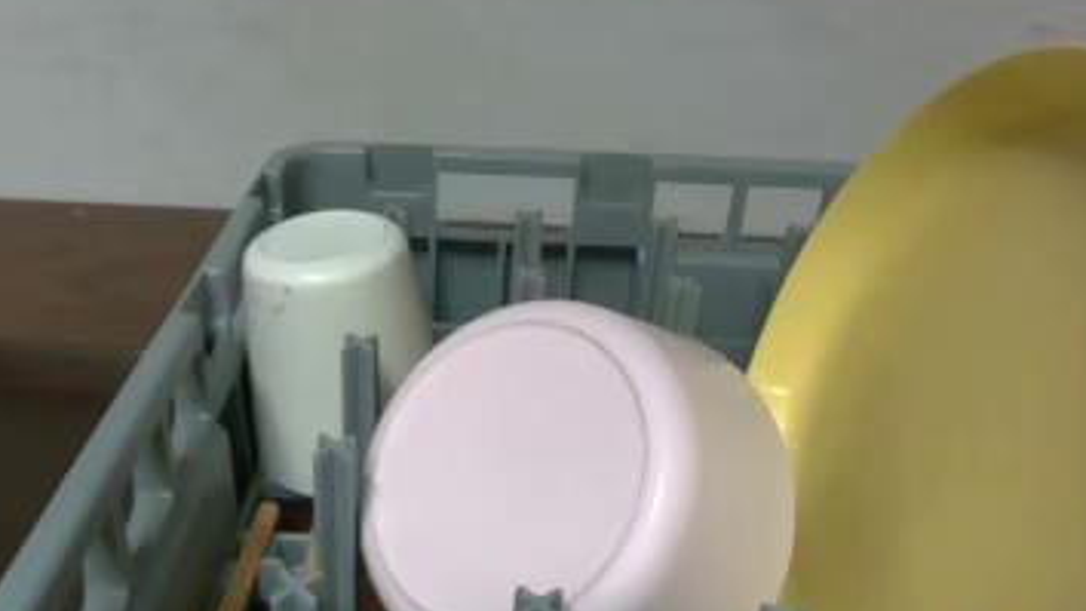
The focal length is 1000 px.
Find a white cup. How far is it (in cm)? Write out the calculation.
Position in the image: (578, 452)
Endpoints: (381, 422), (772, 601)
Span in pixels = sqrt((772 - 381)^2 + (601 - 422)^2) = 430 px
Real span: about 11.0 cm
Distance = focal length * real span / span in pixels = 1000 * 11.0 / 430 = 25.6 cm
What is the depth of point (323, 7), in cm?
55.7
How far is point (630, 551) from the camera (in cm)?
22.4
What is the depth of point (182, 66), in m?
0.581
